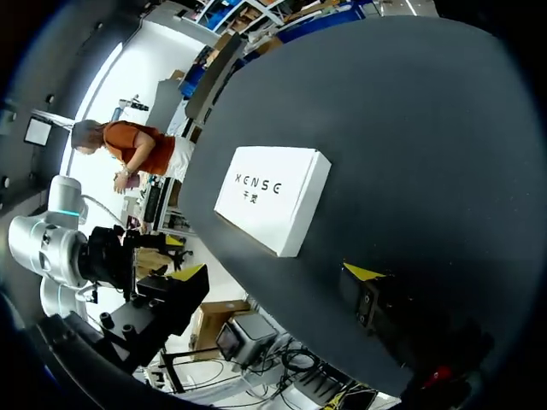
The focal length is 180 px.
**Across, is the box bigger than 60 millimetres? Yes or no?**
Yes

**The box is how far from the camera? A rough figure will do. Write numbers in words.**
Two hundred forty-one millimetres

